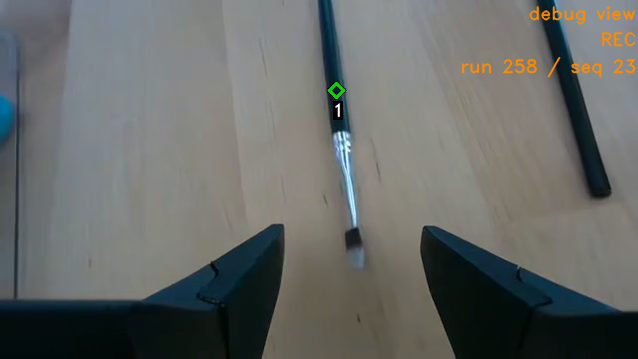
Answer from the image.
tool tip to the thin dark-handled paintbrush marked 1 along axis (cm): 5.2
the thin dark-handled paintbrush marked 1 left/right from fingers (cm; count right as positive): -0.4
